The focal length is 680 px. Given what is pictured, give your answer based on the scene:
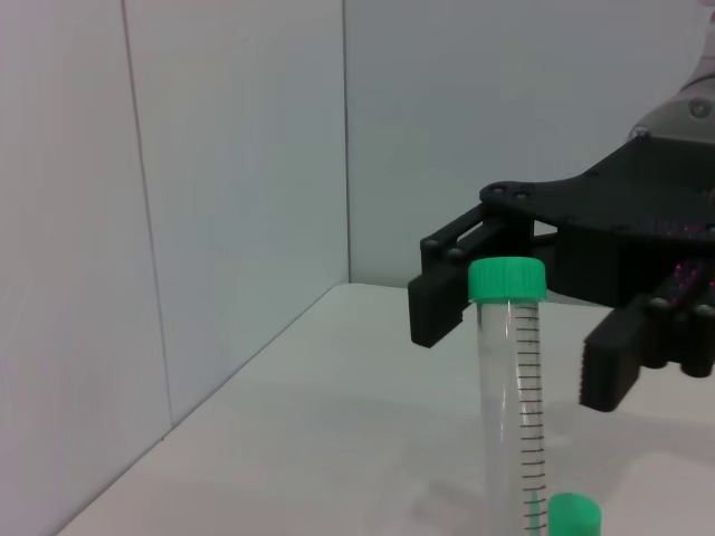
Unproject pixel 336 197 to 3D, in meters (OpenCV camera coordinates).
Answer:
(-0.016, -0.089, 0.818)

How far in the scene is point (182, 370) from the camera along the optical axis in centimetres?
55.3

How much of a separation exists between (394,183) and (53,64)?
48.7 cm

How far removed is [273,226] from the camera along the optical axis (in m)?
0.672

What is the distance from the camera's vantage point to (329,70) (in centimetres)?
75.4

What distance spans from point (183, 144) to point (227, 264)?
12.1cm

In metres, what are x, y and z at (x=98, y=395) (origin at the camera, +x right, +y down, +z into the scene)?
(-0.169, 0.084, 0.462)

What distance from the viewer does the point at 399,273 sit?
0.861m

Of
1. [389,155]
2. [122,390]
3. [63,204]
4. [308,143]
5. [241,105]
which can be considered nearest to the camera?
[63,204]

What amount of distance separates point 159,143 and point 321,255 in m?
0.329

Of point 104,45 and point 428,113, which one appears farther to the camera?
point 428,113

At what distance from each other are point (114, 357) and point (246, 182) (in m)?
0.209

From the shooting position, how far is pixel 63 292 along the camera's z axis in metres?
0.421

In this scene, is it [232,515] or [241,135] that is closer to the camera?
[232,515]

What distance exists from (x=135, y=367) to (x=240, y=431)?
102mm

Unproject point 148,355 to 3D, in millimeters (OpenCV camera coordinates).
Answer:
(-150, 63, 507)

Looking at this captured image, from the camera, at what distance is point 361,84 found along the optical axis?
31.49 inches

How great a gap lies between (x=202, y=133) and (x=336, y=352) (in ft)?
0.846

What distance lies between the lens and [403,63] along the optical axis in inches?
30.57

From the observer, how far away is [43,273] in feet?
1.323

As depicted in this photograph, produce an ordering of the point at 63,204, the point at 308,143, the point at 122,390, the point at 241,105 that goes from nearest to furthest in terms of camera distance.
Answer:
the point at 63,204, the point at 122,390, the point at 241,105, the point at 308,143

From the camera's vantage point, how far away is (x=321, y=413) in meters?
0.570

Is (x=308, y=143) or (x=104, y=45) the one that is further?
(x=308, y=143)
